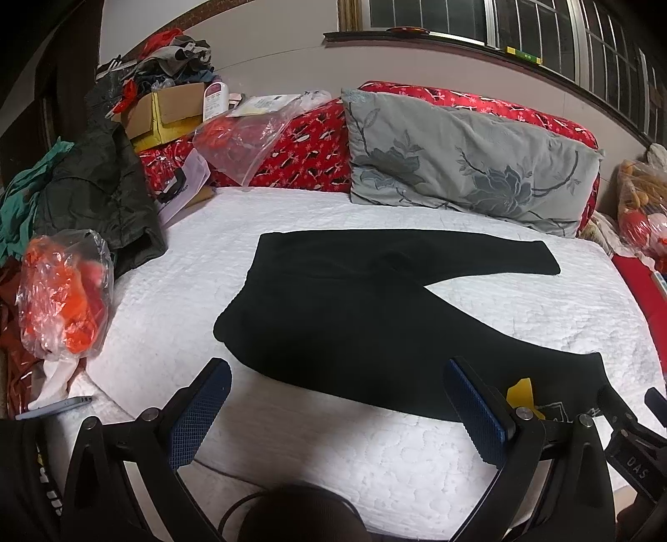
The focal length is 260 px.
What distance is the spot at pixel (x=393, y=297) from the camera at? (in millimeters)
Roughly 305 mm
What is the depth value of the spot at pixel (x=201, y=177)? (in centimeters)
Roughly 65.7 cm
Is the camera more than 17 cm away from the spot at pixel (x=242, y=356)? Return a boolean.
True
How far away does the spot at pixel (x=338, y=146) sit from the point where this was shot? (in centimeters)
Roughly 62.4 cm
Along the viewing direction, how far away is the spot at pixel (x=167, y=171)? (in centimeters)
Roughly 72.8 cm
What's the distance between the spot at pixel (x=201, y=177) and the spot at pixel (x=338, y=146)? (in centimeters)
Roughly 41.5 cm
